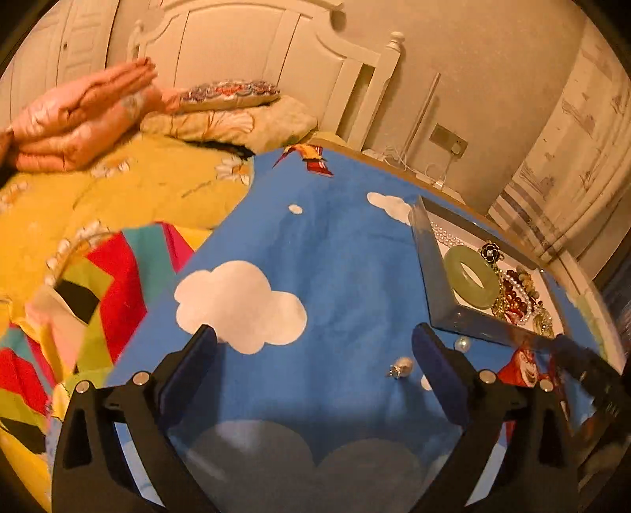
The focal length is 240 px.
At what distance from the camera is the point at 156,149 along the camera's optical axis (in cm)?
56.7

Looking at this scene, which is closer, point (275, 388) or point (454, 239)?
point (275, 388)

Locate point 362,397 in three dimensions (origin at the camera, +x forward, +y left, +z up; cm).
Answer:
(12.2, -2.7, -7.9)

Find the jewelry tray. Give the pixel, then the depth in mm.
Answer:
[442,292], 173 mm

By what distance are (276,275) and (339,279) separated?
0.048 metres

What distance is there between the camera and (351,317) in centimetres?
16.1

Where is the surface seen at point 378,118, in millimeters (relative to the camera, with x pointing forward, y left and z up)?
(909, -277, 619)

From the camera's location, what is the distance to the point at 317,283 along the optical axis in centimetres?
17.2

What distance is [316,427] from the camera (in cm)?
10.4

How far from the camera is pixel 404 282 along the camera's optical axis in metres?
0.201

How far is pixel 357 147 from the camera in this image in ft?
3.168

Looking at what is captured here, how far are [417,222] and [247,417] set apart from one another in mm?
251

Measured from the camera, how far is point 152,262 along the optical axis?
0.267m

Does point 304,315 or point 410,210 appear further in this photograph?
point 410,210

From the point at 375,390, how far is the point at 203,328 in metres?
0.102

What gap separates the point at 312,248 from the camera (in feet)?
0.633

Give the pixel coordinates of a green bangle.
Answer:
[471, 282]

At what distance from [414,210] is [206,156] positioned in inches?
23.13

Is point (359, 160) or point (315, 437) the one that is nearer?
point (315, 437)

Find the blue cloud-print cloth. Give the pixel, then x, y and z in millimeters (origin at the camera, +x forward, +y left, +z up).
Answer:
[335, 253], at (199, -17, 6)
